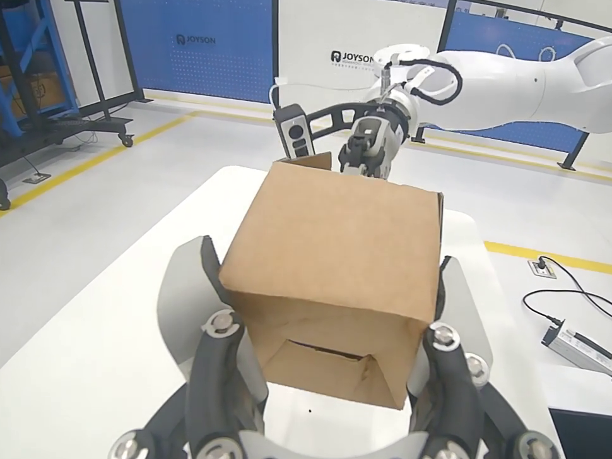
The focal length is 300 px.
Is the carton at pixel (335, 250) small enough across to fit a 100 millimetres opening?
Yes
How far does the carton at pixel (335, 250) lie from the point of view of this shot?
Roughly 11 centimetres
